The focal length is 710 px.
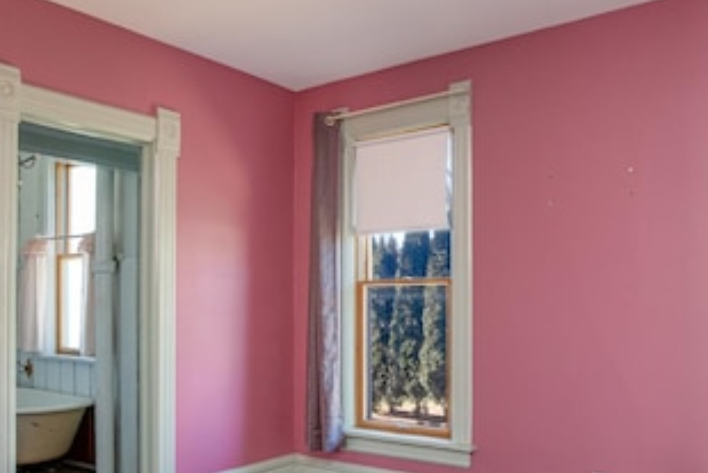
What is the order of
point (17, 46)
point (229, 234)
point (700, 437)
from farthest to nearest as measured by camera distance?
1. point (229, 234)
2. point (17, 46)
3. point (700, 437)

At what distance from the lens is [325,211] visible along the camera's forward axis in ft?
15.9

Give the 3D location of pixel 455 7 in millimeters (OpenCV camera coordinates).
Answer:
(541, -1159, 3797)

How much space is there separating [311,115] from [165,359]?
6.36 feet

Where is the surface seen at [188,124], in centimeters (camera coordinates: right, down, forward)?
(-97, -65, 454)

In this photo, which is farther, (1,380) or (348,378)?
(348,378)

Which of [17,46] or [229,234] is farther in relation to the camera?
[229,234]

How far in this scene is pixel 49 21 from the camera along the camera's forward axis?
154 inches

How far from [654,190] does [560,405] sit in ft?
4.05

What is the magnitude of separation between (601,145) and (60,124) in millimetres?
2797

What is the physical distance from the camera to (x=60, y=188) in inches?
267

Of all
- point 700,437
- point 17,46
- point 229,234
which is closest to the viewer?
point 700,437

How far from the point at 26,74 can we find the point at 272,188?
1650 mm

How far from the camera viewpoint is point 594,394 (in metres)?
3.60

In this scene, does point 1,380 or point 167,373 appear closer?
point 1,380

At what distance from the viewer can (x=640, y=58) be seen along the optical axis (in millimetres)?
3611

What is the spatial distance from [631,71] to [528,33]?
670 millimetres

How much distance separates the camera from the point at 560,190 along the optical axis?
3.84 metres

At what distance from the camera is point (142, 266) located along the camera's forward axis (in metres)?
4.35

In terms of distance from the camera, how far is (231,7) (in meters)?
3.92

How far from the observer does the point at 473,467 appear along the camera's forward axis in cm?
403

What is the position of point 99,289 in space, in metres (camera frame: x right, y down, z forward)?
(-1.88, 0.42, 5.62)

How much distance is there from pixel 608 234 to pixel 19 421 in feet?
14.4
